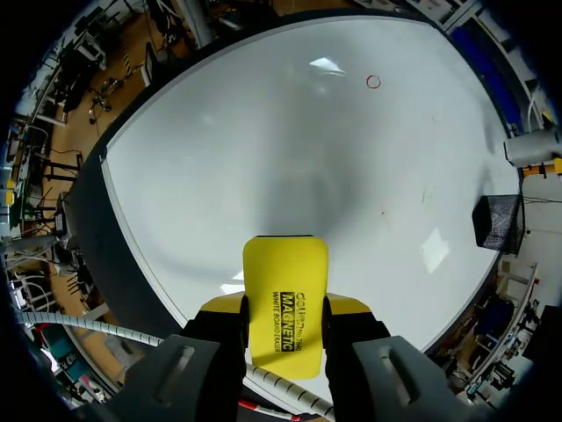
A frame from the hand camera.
Behind the yellow eraser @ x=283, y=281, at a greater camera distance, sits the spot at x=198, y=94, by 81 mm.
Between the spot at x=306, y=56 and the spot at x=306, y=283, the nearer to the camera turns out to be the spot at x=306, y=283.
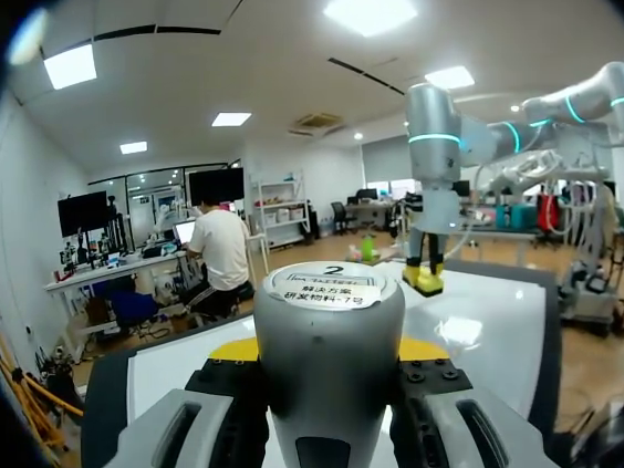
Behind the grey cylindrical inspection probe @ x=328, y=340, at a greater camera distance, sits the spot at x=351, y=224, by 6007 mm.
Between the spot at x=234, y=345 and the spot at x=283, y=387, the nearer to the camera turns out to be the spot at x=283, y=387.
